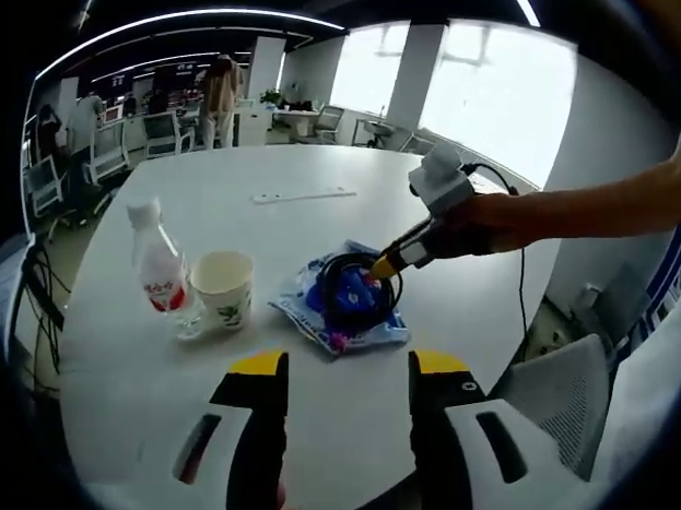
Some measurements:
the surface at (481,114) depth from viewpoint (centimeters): 186.1
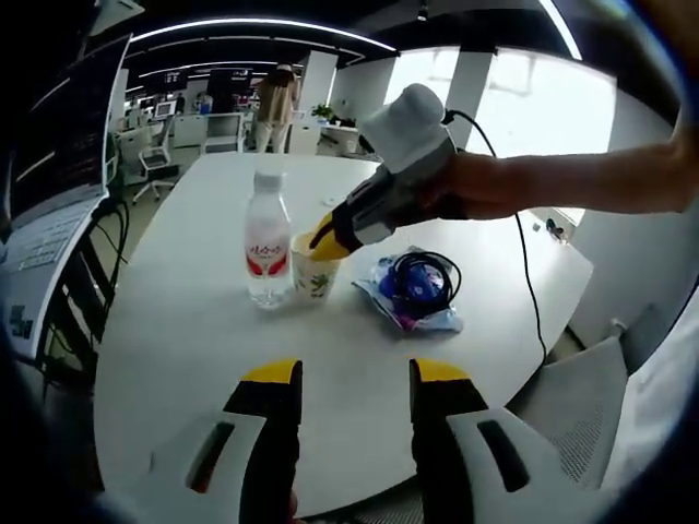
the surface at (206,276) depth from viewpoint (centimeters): 29.7
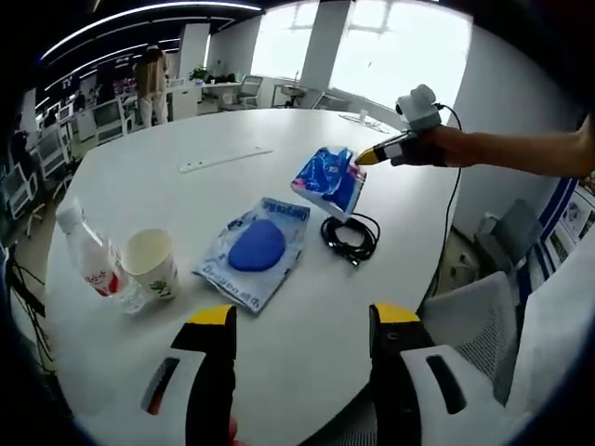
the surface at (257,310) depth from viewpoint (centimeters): 22.3
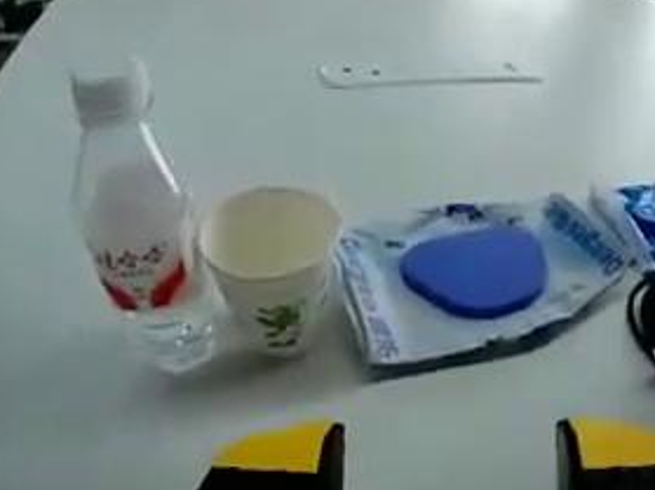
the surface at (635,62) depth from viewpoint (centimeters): 69.0
